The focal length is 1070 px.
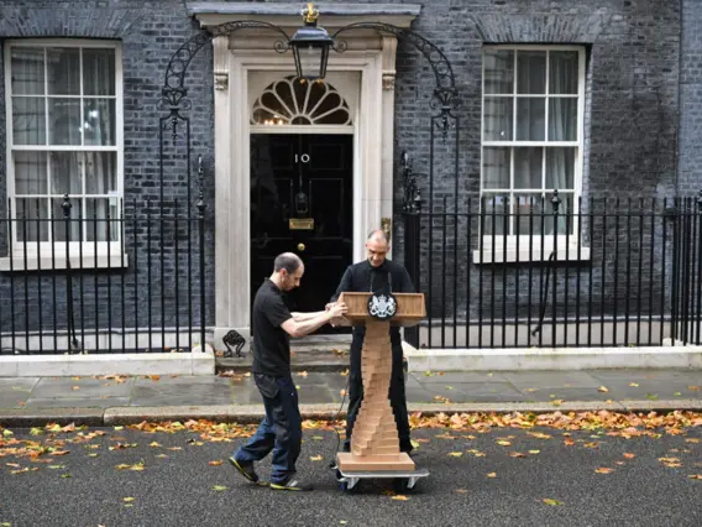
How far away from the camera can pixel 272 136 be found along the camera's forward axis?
12028 millimetres

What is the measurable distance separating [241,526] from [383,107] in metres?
6.55

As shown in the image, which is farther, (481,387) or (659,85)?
(659,85)

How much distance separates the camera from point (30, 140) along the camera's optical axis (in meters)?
11.8

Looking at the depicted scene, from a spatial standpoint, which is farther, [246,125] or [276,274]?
[246,125]

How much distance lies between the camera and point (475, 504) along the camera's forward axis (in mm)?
6706

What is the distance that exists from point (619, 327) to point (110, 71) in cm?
644

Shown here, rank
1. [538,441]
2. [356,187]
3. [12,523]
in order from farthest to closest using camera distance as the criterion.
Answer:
[356,187], [538,441], [12,523]

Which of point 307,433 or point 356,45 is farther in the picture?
point 356,45

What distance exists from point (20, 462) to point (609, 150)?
24.8ft

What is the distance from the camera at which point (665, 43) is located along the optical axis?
484 inches

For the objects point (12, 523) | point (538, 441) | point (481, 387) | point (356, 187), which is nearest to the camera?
point (12, 523)

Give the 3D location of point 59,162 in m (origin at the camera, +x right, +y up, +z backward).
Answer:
(-3.23, 1.12, -11.91)

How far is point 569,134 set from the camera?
41.2ft

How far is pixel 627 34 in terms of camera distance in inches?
481

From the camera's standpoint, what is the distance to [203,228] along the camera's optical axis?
10932 mm

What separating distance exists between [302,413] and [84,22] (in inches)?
201

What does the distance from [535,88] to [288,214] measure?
323 cm

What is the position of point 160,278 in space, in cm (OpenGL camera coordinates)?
(-210, -17, -1178)

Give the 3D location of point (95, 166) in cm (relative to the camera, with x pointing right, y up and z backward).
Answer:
(-284, 108, -1194)

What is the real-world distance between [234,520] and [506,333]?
6384mm

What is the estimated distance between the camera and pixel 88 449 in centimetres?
804

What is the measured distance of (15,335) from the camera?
1142 centimetres
